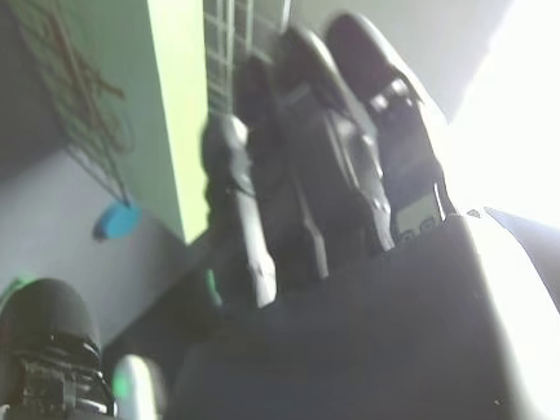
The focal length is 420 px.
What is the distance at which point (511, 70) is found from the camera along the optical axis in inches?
13.83

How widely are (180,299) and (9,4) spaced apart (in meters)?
0.564

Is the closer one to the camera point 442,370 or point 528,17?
point 442,370

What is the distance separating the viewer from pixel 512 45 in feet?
1.105

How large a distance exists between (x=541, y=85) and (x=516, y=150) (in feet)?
0.235

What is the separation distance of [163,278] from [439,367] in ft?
2.284

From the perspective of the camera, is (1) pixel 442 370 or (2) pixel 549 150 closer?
(1) pixel 442 370

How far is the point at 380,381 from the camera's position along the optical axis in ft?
0.208

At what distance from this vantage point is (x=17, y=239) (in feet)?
1.308

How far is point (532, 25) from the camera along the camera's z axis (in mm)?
321

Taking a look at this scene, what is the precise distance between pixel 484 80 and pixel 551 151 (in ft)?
0.331

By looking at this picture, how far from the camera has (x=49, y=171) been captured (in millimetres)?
377

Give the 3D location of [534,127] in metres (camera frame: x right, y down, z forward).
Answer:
(0.234, -0.076, 0.379)

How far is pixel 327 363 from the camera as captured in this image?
7.1 centimetres

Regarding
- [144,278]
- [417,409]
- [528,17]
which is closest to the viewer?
[417,409]

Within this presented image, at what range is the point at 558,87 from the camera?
0.346 m

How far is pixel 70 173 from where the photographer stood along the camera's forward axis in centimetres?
39.8

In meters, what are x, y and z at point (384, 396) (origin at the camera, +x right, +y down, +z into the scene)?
(0.016, 0.028, 0.062)

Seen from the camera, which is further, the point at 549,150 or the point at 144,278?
the point at 144,278

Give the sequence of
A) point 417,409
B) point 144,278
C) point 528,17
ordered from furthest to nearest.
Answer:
point 144,278
point 528,17
point 417,409

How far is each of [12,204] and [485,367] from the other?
1.334 feet

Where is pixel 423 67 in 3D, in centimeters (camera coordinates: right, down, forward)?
(13.1, -13.0, 37.9)

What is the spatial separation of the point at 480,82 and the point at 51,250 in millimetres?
453
